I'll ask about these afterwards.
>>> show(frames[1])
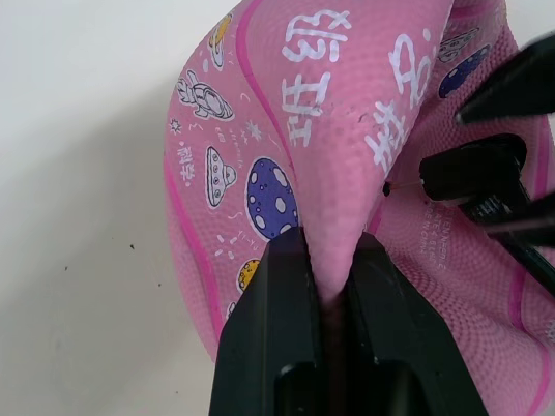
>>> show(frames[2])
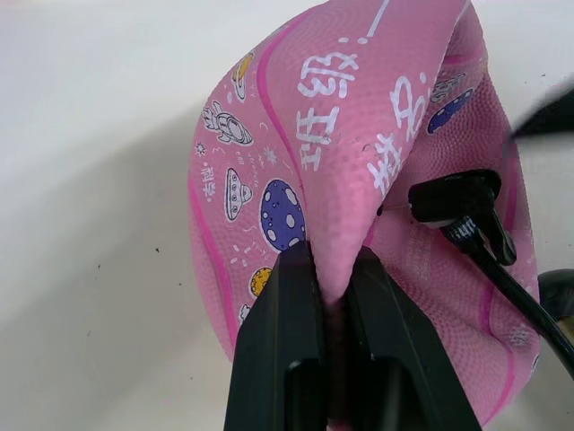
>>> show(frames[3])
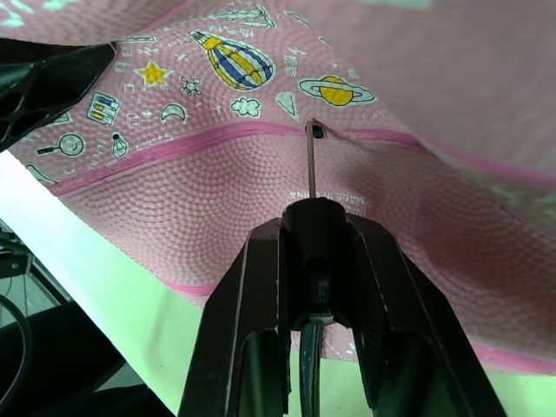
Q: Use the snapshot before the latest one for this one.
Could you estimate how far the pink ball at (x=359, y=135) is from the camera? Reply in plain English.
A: Looks like 72 mm.
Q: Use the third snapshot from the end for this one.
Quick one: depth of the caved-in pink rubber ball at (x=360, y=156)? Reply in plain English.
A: I'd estimate 69 mm.
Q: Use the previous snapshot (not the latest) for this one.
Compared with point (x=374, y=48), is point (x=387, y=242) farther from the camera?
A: yes
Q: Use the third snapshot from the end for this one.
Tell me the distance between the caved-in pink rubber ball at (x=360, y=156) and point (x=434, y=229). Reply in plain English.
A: It comes to 114 mm.
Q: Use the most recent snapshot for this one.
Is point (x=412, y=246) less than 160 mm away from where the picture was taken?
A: yes
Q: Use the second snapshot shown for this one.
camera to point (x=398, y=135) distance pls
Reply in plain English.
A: It's roughly 75 mm from the lens.
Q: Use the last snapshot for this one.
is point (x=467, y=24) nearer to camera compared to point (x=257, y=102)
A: yes
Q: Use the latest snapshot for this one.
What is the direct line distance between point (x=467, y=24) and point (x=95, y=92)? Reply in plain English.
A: I'd say 102 mm.
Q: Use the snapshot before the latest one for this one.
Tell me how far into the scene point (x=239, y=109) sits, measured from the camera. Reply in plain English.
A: Around 119 mm.
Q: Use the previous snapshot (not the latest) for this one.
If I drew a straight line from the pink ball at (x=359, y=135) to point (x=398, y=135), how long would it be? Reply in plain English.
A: Somewhere around 10 mm.
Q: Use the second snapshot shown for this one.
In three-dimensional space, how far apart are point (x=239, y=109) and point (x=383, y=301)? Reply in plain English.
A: Straight line: 81 mm.
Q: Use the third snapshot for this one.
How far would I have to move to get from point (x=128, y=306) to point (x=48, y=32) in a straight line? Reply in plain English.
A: Straight line: 262 mm.
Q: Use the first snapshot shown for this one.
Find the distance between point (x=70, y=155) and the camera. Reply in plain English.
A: Somewhere near 240 mm.
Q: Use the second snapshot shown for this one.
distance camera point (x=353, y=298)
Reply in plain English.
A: It's 67 mm away.
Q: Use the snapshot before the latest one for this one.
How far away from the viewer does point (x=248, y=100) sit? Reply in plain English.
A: It's roughly 112 mm from the lens.
